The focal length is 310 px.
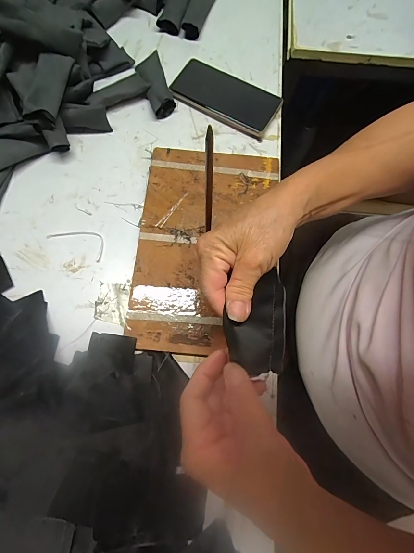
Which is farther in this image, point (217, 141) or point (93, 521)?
point (217, 141)

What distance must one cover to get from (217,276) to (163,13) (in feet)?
1.661

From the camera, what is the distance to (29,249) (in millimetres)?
390

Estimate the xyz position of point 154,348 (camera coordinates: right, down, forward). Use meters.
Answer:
(-0.061, 0.082, 0.358)

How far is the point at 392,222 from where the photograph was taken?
360 millimetres

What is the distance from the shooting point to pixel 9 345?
0.335 metres

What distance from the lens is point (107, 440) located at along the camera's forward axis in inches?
12.38

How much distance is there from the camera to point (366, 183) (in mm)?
280

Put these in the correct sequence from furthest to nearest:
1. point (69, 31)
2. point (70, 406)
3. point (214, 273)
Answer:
1. point (69, 31)
2. point (70, 406)
3. point (214, 273)

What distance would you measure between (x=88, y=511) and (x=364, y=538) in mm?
224

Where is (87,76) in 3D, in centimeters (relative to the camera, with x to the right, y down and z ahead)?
(-17.3, -29.1, 42.5)

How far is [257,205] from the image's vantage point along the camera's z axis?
0.239 meters

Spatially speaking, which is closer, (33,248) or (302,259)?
(33,248)

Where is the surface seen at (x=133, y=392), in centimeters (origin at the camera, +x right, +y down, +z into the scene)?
(-8.1, 12.6, 34.3)

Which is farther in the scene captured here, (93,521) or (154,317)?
(154,317)

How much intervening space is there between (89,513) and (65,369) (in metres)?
0.133

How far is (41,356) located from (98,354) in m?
0.061

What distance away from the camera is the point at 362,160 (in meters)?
0.275

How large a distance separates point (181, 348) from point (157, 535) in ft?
0.565

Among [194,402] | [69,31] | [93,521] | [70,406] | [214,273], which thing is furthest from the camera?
[69,31]

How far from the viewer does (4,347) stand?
1.087 feet

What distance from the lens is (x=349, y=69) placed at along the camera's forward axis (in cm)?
51.4

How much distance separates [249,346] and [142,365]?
0.171 m
